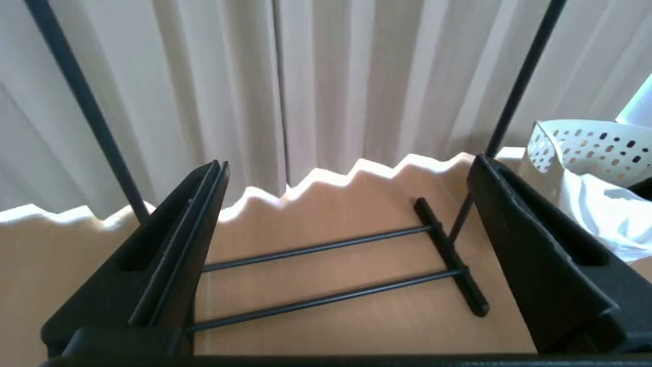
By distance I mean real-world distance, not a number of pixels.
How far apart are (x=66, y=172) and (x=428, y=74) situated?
115.3 centimetres

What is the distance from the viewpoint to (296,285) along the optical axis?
0.938 metres

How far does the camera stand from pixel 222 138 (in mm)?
1007

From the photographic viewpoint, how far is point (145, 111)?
911mm

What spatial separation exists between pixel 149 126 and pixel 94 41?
9.58 inches

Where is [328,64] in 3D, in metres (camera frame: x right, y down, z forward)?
(0.010, -0.336, 0.955)

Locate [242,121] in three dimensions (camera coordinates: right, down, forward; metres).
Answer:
(-0.248, -0.183, 1.012)

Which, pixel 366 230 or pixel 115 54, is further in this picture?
pixel 366 230

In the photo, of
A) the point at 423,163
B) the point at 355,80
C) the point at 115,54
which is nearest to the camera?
the point at 115,54

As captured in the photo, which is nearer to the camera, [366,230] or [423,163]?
[366,230]

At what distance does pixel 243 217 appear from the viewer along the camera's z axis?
3.672 ft

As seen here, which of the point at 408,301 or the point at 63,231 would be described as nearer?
the point at 408,301

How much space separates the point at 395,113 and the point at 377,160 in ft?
0.681

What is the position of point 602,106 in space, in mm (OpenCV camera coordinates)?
(1094, -298, 1312)

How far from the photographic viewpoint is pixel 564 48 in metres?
1.078

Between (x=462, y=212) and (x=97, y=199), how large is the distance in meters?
1.104

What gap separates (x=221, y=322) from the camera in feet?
2.788

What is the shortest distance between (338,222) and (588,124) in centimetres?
81.4

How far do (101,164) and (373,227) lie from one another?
85.8 centimetres

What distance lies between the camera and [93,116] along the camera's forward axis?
0.503 metres

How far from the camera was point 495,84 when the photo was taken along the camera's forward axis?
1.129 metres

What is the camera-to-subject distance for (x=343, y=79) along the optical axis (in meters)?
0.977

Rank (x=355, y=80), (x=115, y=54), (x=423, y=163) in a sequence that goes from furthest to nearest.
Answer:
(x=423, y=163)
(x=355, y=80)
(x=115, y=54)
